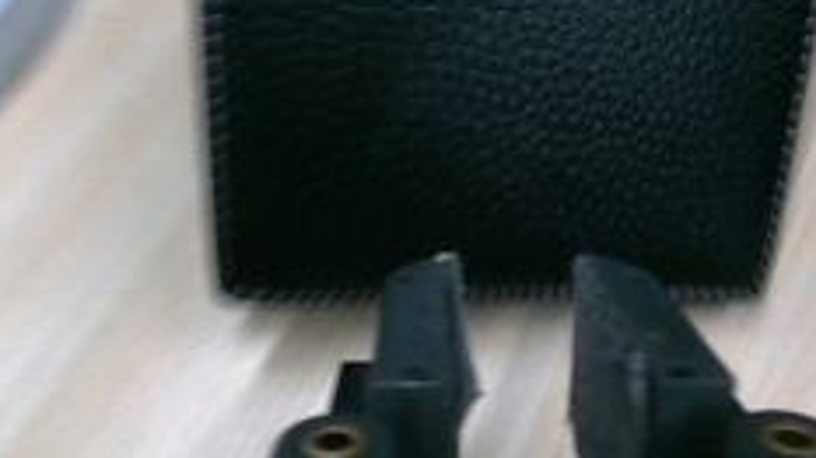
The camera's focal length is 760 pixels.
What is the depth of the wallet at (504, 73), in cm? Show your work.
Actual size: about 10.3 cm
Endpoints: (208, 73), (803, 73)
Size in pixels = 803 - 208 = 595 px
Depth = focal length * actual size / size in pixels = 760 * 10.3 / 595 = 13.2 cm
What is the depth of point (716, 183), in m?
0.138
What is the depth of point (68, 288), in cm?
14.6
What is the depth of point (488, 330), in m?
0.143
